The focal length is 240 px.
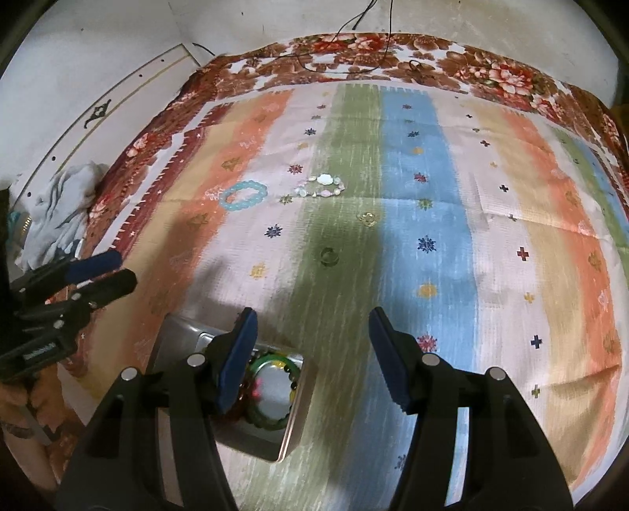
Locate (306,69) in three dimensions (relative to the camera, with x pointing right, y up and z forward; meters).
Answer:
(-0.024, 0.584, 0.600)

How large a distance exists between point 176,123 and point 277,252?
63.1 centimetres

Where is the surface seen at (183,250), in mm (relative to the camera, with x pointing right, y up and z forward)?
(-191, 6, 317)

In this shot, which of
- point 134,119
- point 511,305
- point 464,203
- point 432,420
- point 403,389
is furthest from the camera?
point 134,119

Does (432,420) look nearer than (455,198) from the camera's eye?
Yes

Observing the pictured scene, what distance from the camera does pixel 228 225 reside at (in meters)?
0.328

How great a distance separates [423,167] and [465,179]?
6.8 centimetres

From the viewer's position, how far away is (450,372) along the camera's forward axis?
66 mm

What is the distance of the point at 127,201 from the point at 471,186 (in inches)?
26.65

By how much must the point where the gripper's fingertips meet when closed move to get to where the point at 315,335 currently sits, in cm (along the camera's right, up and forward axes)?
(0.0, -4.5, 10.3)

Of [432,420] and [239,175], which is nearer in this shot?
[432,420]

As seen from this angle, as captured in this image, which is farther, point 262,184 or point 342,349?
point 262,184

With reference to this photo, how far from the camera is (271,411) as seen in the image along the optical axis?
19.7cm

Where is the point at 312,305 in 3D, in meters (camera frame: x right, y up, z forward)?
(-0.002, -0.053, 0.249)

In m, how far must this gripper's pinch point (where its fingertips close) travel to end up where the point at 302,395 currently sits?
0.076

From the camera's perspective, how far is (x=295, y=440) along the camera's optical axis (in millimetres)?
157

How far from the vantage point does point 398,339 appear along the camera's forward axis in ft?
0.299

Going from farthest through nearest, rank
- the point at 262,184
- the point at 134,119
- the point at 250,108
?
the point at 134,119 > the point at 250,108 > the point at 262,184

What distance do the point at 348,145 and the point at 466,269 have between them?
268 millimetres

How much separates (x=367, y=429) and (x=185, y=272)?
0.942ft

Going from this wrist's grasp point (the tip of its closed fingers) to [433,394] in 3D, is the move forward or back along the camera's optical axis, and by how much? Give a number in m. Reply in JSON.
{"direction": "back", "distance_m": 0.071}

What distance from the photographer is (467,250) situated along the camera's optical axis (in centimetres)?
24.7

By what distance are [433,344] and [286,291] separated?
164 mm

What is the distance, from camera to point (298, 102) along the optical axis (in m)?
0.494

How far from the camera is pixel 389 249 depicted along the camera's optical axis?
0.268 m

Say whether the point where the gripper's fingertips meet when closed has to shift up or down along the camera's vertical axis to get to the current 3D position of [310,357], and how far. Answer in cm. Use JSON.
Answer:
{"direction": "down", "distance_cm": 6.5}

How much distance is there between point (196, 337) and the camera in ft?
0.758
